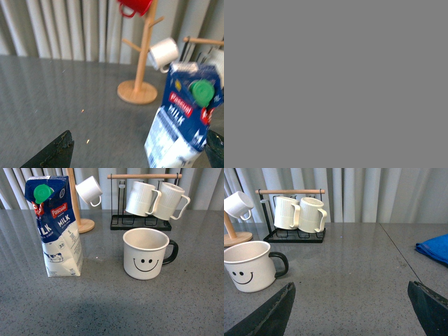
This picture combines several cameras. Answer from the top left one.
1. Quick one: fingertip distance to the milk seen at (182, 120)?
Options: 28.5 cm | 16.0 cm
16.0 cm
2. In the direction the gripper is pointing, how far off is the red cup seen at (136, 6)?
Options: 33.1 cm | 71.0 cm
33.1 cm
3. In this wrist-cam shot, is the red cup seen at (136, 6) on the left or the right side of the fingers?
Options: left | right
right
